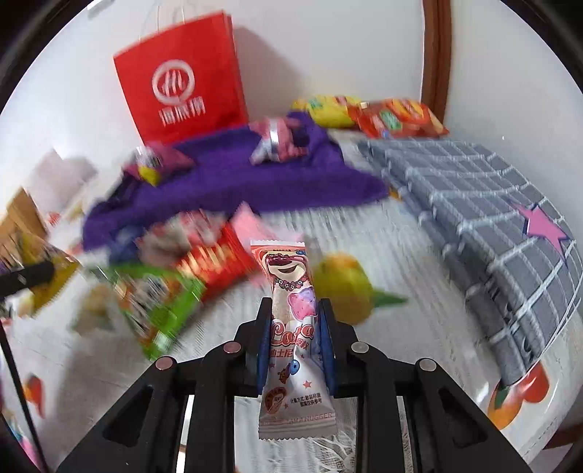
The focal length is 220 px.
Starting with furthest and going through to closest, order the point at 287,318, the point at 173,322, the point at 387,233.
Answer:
the point at 387,233 > the point at 173,322 > the point at 287,318

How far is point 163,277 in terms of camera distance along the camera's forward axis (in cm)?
13.6

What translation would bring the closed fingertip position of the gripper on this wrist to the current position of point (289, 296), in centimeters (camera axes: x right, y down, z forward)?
(-0.5, -1.3, -2.0)

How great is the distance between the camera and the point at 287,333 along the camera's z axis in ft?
0.31

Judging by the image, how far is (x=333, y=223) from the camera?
20.5cm

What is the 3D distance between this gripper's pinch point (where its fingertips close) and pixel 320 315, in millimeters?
30

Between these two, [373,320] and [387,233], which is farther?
[387,233]

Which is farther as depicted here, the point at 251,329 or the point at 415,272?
the point at 415,272

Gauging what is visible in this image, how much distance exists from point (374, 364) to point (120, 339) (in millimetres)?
191

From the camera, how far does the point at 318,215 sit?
21.4 centimetres

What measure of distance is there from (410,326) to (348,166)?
153mm

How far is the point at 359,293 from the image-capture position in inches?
6.02

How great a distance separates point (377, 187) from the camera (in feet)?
0.70

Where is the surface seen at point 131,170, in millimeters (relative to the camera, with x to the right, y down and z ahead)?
(-253, -119, 261)

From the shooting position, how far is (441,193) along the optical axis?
17.7 cm

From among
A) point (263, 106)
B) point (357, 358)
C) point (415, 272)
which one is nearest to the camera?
point (357, 358)

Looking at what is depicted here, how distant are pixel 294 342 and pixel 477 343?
0.14 metres

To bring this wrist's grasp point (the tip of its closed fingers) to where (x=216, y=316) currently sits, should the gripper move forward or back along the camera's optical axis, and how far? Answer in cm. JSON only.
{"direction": "forward", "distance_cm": 2.0}

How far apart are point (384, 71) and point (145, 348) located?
666 millimetres

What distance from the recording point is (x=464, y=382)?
0.313 feet

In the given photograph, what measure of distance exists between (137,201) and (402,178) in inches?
14.13

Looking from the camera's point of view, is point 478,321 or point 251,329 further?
point 478,321

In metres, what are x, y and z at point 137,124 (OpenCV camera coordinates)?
(-0.323, -0.252, 0.319)

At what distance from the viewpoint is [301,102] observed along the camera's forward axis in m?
0.39

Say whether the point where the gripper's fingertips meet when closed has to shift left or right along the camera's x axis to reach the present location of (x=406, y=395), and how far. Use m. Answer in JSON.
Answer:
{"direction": "right", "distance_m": 0.037}

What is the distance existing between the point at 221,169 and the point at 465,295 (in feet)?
1.06

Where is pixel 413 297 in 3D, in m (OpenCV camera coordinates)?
(0.086, 0.036, 0.145)
